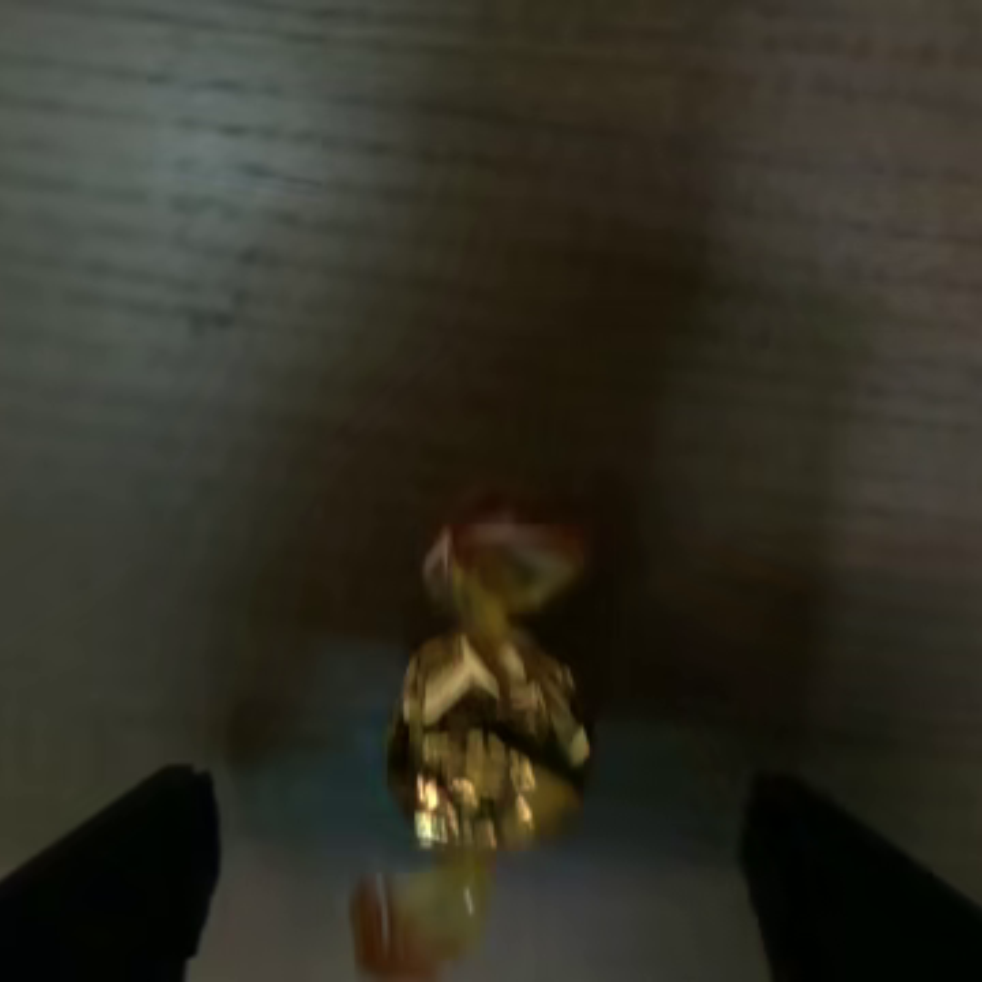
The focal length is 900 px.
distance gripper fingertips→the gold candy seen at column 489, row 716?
approx. 1.4 cm
